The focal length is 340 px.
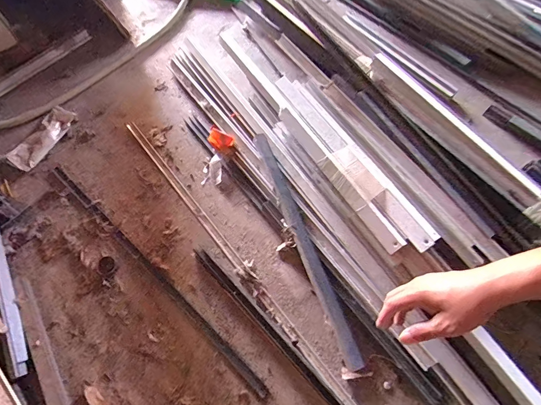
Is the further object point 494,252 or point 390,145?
point 390,145

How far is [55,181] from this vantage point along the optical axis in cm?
78.8

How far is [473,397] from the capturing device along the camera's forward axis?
56.8 cm

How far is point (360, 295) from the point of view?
65.0 centimetres

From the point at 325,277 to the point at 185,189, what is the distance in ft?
1.237

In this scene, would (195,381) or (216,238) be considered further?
(216,238)

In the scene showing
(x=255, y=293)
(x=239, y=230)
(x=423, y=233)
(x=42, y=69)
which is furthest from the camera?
(x=42, y=69)

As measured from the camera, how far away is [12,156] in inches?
31.67

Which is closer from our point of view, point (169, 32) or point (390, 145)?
point (390, 145)

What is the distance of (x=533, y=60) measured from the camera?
918 millimetres

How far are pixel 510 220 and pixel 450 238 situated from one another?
12.0 cm

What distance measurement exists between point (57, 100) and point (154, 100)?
0.807ft

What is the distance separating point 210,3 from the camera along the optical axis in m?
1.146

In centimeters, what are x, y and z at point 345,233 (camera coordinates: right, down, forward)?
(15.5, 6.5, 70.0)

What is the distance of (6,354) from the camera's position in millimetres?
568

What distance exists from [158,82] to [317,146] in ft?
1.794

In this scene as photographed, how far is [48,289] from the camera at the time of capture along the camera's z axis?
667 millimetres

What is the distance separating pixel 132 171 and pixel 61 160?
0.178m

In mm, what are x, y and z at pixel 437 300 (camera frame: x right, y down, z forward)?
(204, 120, 410)

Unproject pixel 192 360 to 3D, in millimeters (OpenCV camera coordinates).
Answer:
(-145, 294, 615)

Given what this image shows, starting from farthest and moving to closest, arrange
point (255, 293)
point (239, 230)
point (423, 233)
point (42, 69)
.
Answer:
point (42, 69) → point (239, 230) → point (255, 293) → point (423, 233)

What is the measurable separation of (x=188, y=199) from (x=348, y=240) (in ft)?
1.206

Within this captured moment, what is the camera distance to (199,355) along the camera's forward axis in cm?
61.9
